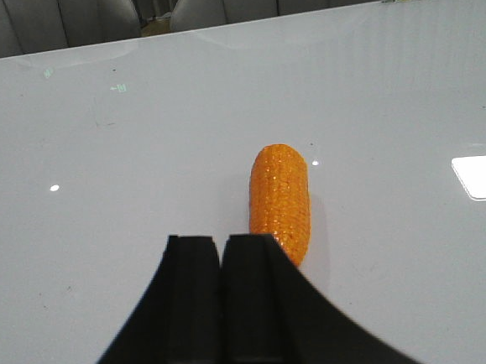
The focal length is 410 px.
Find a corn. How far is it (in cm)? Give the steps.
Position in the image: (279, 205)
Opposite edges: (249, 205), (309, 205)
Apparent size = 309 - 249 = 60 px
Actual size ≈ 4.6 cm
Distance from the camera = focal length * actual size / apparent size = 410 * 4.6 / 60 = 31.4 cm
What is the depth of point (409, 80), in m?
0.513
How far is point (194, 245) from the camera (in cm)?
11.0
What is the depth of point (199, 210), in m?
0.379
